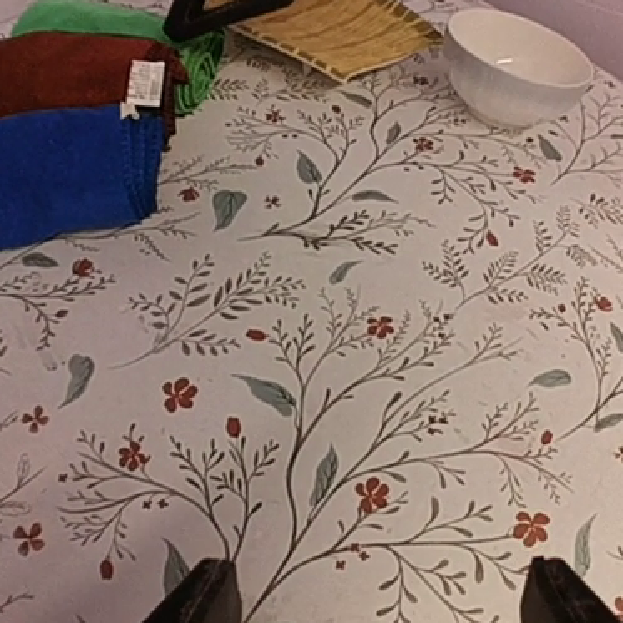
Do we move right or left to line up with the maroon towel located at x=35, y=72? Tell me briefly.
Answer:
Going by the photo, left.
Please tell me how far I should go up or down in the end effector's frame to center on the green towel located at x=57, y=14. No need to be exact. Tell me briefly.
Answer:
You'd move 129 millimetres up.
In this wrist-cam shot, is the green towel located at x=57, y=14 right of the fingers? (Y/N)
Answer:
N
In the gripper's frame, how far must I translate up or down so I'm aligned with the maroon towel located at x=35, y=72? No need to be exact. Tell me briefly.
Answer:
Move 89 millimetres up.
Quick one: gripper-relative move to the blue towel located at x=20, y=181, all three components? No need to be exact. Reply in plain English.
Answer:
180 millimetres left, 37 millimetres up and 180 millimetres forward from the fingertips.
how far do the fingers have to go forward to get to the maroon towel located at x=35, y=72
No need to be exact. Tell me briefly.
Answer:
The maroon towel located at x=35, y=72 is 232 millimetres ahead.
